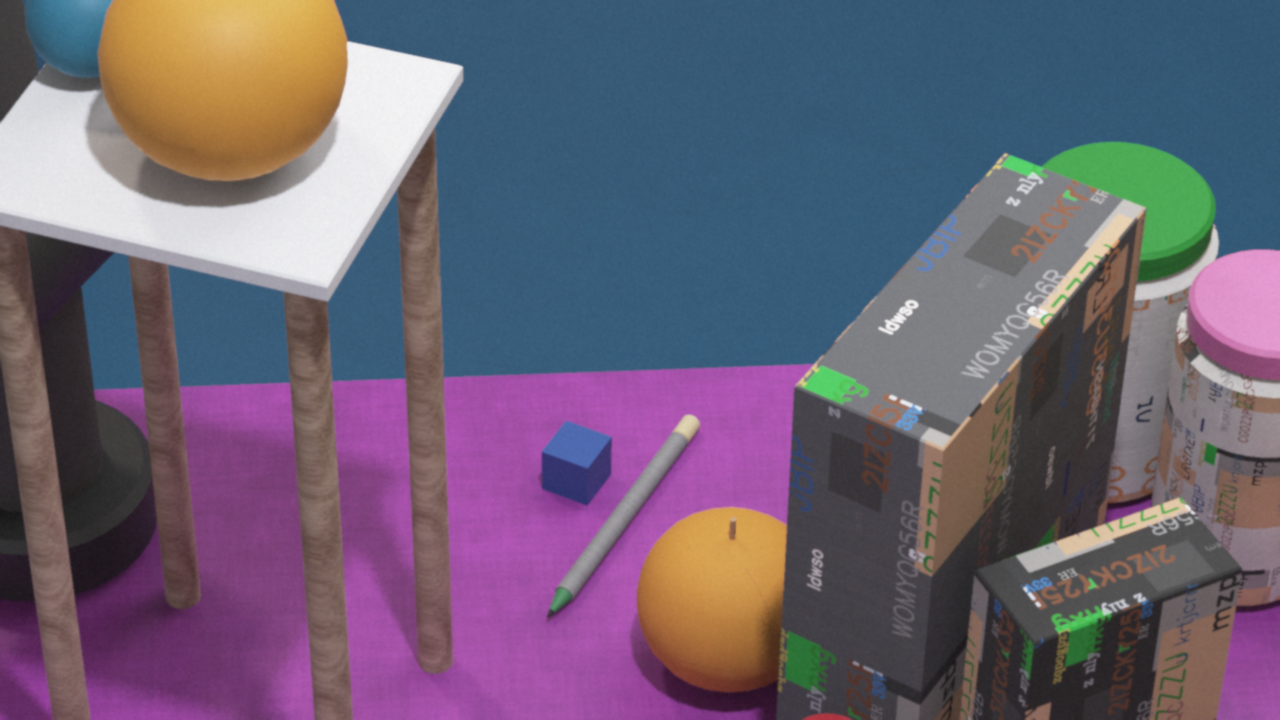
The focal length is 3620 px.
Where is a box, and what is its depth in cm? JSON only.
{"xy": [952, 440], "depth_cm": 124.3}
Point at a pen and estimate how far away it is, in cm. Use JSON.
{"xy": [624, 513], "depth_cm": 151.2}
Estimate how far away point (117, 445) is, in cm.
150.0
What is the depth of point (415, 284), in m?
1.317
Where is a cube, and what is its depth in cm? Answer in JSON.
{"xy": [576, 462], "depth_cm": 151.5}
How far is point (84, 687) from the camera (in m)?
1.380
